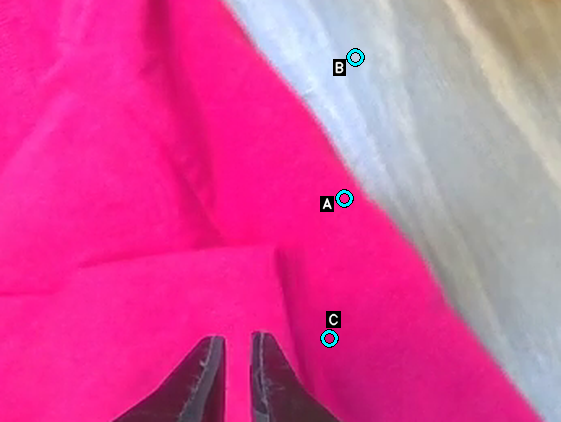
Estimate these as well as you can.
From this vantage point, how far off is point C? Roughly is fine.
approx. 187 mm
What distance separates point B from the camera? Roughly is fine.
approx. 200 mm
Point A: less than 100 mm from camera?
no
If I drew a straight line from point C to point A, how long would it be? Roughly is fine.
approx. 41 mm
